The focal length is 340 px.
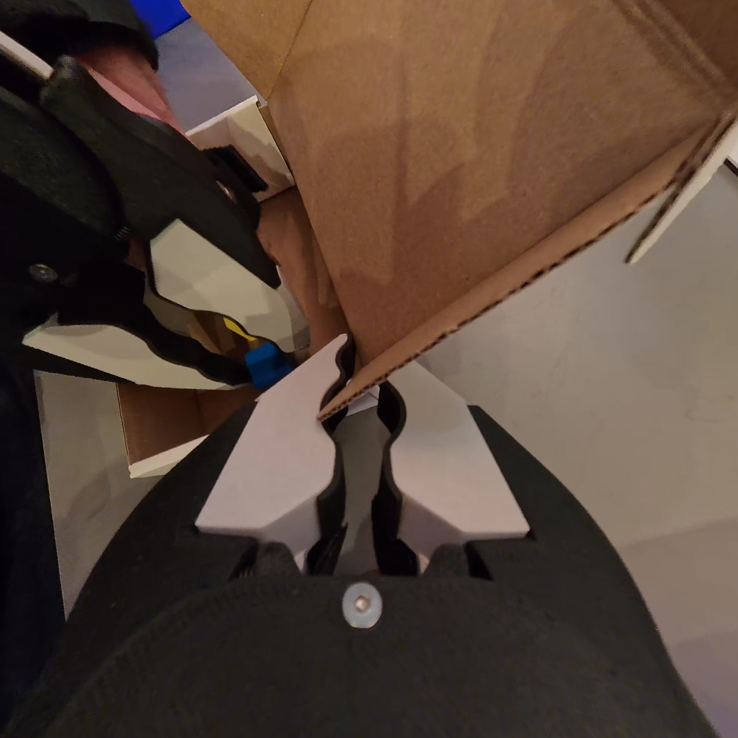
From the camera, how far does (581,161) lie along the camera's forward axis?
0.08 m

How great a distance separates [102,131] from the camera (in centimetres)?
7.2

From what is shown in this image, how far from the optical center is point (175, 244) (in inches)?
3.84

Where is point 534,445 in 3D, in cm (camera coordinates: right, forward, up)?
(7.7, 15.9, -3.6)

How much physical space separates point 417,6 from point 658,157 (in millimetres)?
86

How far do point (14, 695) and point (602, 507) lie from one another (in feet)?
1.12

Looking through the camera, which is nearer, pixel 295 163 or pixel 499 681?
pixel 499 681

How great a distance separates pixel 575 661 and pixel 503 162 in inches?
3.94

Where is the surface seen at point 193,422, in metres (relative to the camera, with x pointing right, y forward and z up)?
(-0.098, 0.185, -0.030)

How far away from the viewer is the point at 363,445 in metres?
0.17

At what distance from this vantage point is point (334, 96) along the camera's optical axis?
0.426ft

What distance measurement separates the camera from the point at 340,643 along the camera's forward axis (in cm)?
4.5

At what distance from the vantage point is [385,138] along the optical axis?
4.46 inches

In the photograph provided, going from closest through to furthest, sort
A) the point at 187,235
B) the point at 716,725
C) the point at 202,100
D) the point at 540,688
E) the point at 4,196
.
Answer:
the point at 540,688 < the point at 4,196 < the point at 187,235 < the point at 716,725 < the point at 202,100

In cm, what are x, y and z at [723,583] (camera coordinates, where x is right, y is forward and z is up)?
(13.8, 13.4, -8.4)

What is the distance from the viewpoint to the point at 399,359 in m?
0.08

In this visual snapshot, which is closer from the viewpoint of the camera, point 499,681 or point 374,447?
point 499,681

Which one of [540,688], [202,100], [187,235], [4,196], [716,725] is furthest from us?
[202,100]

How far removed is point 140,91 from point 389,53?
0.258 feet

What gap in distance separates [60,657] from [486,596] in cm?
6.1

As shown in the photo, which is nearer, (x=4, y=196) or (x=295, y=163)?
(x=4, y=196)

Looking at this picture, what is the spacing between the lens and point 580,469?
6.02 inches

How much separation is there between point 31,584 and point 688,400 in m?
0.36
